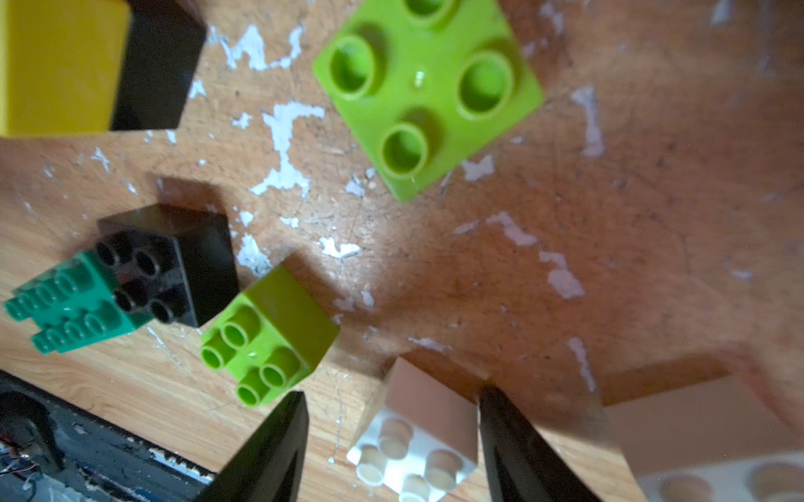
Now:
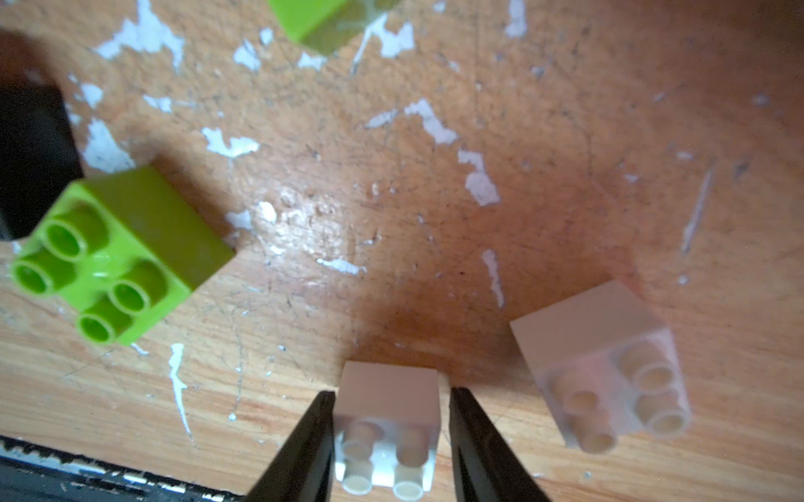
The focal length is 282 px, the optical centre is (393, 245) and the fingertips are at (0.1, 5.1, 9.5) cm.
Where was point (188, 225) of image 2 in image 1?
[308, 311]
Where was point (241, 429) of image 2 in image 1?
[338, 472]
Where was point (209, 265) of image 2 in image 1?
[323, 345]
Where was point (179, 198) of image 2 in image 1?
[300, 288]
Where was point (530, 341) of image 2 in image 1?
[630, 435]
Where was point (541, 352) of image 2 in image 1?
[645, 452]
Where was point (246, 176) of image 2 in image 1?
[351, 271]
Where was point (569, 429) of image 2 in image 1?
out of view
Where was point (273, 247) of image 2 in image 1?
[370, 326]
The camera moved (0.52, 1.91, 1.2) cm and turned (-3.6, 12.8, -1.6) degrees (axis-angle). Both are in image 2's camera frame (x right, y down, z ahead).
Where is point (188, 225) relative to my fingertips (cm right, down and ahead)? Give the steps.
In image 1: (308, 311)
Lens distortion: small, but non-square pixels can throw off triangulation
Depth by eye ≈ 7.6 cm
Right of the camera = (x − centre x) × depth / focal length = (188 − 393) × 7.6 / 282 = -5.5 cm
Down from the camera = (y − centre y) × depth / focal length = (225 − 245) × 7.6 / 282 = -0.5 cm
From the fingertips = (right, down, depth) − fingertips = (-5.5, -0.5, 7.6) − (0.1, 5.1, 9.5) = (-5.6, -5.6, -1.9) cm
Between the fingers? no
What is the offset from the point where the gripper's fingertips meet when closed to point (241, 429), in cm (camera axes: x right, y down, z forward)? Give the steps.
In image 1: (338, 472)
Lens distortion: small, but non-square pixels can throw off triangulation
Depth by eye ≈ 11.9 cm
Right of the camera ≈ -6.4 cm
Down from the camera ≈ 7.3 cm
From the fingertips = (right, down, depth) − fingertips = (-6.4, 7.3, 11.9) − (0.1, 5.1, 9.5) = (-6.5, 2.2, 2.4) cm
Between the fingers? no
